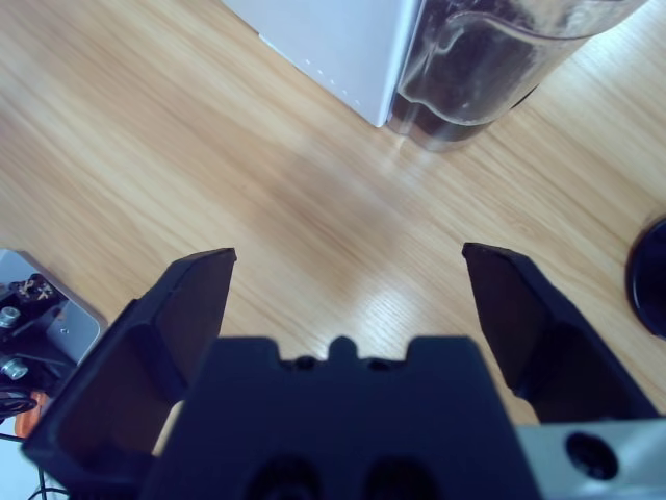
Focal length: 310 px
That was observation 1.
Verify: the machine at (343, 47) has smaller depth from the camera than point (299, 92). Yes
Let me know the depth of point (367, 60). Approx. 17.4 cm
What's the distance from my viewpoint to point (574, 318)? Approx. 7.2 cm
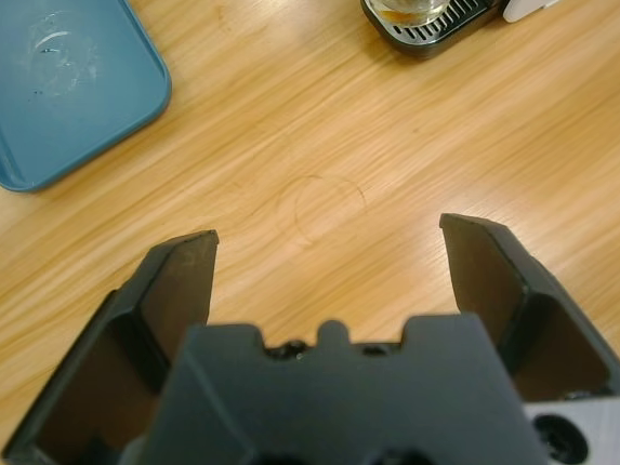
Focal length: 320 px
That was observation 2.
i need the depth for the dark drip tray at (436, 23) Approx. 25.3 cm
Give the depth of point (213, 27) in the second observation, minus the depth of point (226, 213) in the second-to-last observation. 4.0 cm
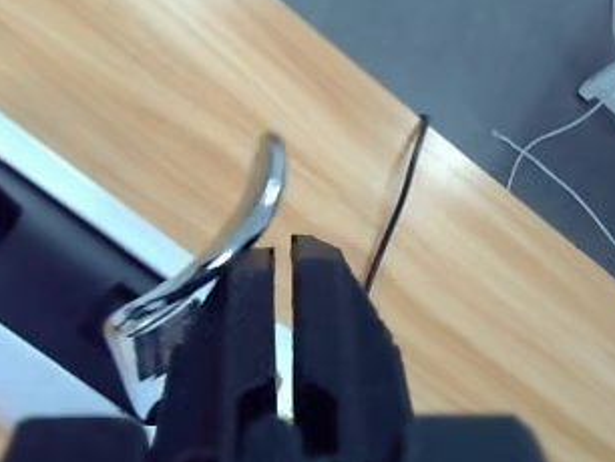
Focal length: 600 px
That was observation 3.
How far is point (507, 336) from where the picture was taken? Approx. 54.1 cm
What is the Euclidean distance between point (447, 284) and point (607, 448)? Approx. 21.0 cm
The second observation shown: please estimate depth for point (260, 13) Approx. 29.5 cm
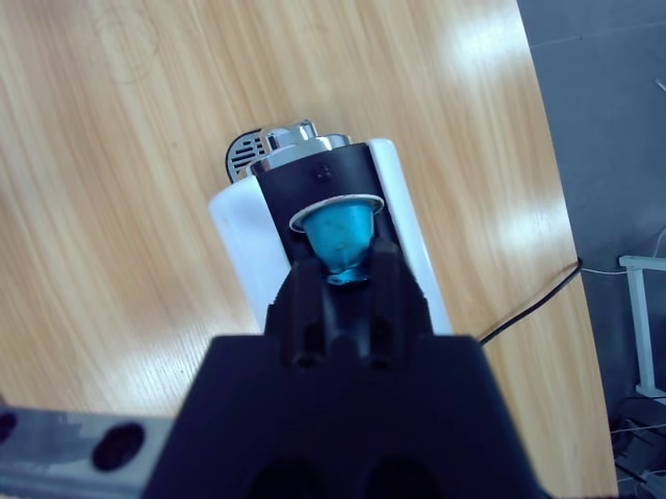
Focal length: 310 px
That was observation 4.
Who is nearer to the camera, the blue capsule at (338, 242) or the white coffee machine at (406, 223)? The blue capsule
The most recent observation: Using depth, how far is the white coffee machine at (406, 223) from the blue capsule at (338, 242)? Approx. 4.5 cm
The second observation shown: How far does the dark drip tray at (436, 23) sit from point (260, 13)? Approx. 15.0 cm
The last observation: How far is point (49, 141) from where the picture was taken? Approx. 27.5 cm
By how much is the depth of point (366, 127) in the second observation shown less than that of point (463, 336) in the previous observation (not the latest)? 25.5 cm
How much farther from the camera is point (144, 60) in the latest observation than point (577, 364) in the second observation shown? 22.6 cm
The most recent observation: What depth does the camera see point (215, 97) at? Approx. 30.6 cm
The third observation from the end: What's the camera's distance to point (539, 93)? Approx. 26.0 cm
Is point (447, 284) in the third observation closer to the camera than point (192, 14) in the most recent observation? No
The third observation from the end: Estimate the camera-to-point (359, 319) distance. Approx. 24.7 cm
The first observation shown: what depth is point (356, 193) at Approx. 25.5 cm
